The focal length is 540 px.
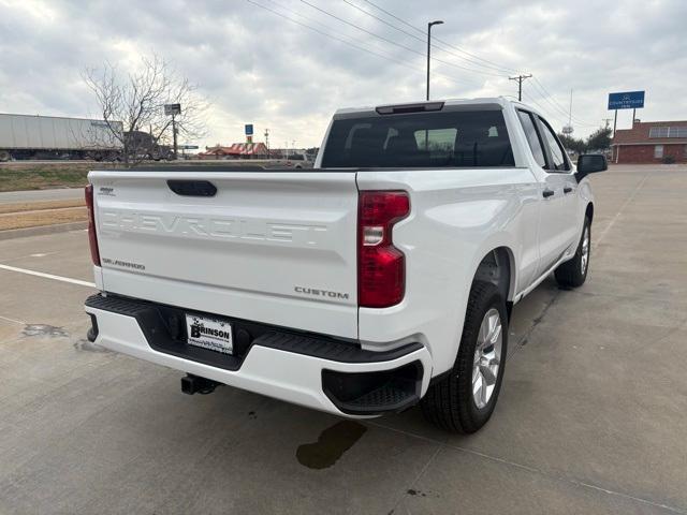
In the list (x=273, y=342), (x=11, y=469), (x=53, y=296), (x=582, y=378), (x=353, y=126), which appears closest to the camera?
(x=273, y=342)

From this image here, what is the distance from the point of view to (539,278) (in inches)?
176

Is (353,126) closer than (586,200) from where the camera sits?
Yes

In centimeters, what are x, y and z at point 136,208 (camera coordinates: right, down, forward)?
(-110, -26, 287)

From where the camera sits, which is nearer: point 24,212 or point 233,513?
point 233,513

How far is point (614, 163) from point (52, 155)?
66.2 m

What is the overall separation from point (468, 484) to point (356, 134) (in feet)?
9.62

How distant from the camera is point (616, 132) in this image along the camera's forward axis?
72.2m

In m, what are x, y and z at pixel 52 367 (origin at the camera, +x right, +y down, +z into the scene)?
(-2.21, 0.84, 4.09)

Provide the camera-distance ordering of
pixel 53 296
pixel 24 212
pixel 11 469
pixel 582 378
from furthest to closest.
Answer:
1. pixel 24 212
2. pixel 53 296
3. pixel 582 378
4. pixel 11 469

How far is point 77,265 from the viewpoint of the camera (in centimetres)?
761

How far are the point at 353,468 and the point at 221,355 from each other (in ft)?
2.96

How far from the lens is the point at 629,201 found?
1722 centimetres

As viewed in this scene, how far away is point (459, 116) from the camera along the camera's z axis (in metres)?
4.17

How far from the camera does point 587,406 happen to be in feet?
11.1

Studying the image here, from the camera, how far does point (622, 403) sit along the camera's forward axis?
3398 millimetres

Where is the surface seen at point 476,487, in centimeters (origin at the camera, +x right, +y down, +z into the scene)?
(64, 111, 261)

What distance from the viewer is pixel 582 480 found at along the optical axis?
2641mm

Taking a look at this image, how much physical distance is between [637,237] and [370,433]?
854 centimetres

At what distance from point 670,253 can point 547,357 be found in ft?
17.4

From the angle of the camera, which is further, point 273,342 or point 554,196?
point 554,196

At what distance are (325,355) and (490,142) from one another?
8.32 feet

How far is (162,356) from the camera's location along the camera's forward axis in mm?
2781
